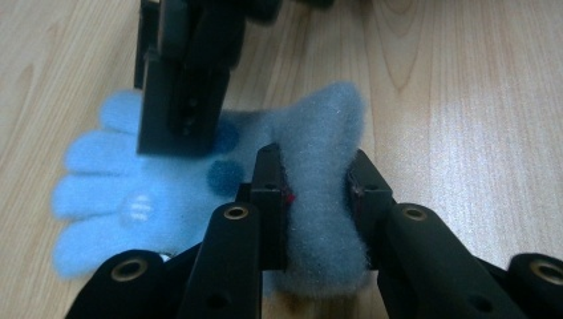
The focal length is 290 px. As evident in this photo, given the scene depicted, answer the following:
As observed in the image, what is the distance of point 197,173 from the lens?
98mm

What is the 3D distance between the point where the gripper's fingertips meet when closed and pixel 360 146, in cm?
2.7

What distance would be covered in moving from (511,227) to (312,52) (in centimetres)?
11.0

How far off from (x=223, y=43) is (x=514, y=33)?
0.440 feet

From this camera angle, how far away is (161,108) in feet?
0.254

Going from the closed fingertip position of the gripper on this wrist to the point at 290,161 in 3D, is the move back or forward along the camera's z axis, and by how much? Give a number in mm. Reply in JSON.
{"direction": "back", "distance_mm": 26}

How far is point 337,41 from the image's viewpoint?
0.144m

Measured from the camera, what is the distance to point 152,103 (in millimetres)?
75

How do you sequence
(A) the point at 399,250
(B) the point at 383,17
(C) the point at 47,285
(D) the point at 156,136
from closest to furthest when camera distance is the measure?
(A) the point at 399,250
(D) the point at 156,136
(C) the point at 47,285
(B) the point at 383,17

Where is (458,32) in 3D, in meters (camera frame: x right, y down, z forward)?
(0.082, -0.059, 0.132)

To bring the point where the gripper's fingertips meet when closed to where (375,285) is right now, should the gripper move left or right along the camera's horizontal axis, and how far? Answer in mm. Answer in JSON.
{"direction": "right", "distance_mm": 22}

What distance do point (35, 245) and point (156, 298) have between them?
120 mm

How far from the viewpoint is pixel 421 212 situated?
0.070m

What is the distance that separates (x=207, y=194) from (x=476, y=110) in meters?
0.109

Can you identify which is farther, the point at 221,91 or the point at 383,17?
the point at 383,17

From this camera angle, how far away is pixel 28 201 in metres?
0.142

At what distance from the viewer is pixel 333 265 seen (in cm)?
7.2

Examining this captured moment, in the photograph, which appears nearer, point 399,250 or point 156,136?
point 399,250

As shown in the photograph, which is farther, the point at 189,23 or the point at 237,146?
the point at 237,146

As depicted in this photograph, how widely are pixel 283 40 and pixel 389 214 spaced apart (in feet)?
0.373

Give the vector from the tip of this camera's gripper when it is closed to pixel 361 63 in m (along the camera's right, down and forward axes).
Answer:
(0.028, -0.053, 0.022)

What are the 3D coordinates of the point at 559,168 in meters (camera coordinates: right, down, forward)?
(0.099, 0.003, 0.101)

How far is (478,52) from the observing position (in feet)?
0.413

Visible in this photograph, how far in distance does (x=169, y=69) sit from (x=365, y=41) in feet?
0.339

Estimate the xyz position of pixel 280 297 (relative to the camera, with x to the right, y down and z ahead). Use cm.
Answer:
(0.0, 4.4, 9.3)

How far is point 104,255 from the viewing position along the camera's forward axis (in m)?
0.095

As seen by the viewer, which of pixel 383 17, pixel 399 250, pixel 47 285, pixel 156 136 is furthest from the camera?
pixel 383 17
